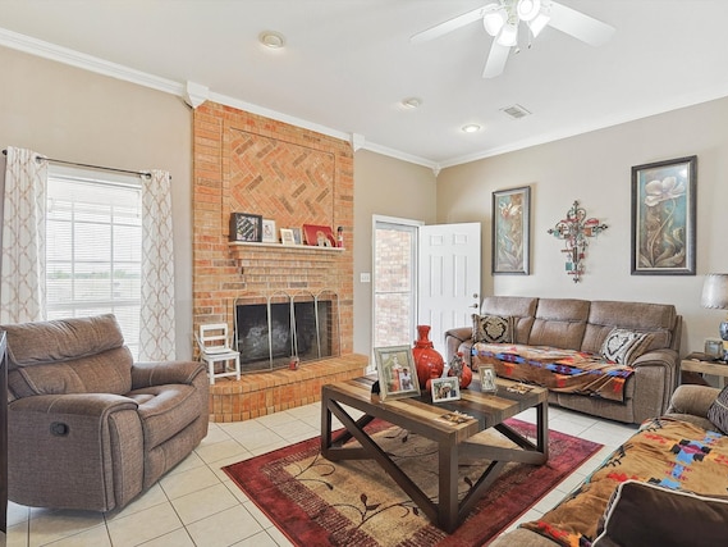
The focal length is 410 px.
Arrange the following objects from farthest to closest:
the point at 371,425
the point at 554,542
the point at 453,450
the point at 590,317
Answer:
the point at 590,317 → the point at 371,425 → the point at 453,450 → the point at 554,542

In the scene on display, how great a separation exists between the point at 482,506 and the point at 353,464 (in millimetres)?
822

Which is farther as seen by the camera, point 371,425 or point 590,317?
point 590,317

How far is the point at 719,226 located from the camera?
11.0 feet

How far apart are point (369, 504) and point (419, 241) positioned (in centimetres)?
384

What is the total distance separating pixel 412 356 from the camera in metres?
2.48

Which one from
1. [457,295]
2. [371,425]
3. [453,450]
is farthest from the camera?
[457,295]

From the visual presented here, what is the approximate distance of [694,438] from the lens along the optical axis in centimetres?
189

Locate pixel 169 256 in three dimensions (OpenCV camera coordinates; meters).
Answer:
(-1.58, -0.14, 3.37)

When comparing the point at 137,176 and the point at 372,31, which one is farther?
the point at 137,176

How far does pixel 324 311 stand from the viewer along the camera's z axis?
15.0 feet

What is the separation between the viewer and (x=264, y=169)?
13.2 feet

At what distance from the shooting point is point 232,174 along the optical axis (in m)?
3.81

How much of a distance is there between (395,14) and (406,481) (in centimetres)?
267

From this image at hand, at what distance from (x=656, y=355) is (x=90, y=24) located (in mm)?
4649

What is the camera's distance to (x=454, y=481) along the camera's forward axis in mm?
1890

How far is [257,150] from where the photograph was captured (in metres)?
3.97

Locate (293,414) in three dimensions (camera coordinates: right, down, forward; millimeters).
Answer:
(-602, 1211, 3526)

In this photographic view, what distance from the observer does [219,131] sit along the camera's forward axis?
3.72m

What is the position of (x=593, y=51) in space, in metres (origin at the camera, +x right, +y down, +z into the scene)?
(1.60, -1.54, 2.79)

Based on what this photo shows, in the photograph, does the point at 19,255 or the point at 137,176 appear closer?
the point at 19,255

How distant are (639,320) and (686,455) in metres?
2.20

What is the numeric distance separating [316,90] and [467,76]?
127cm
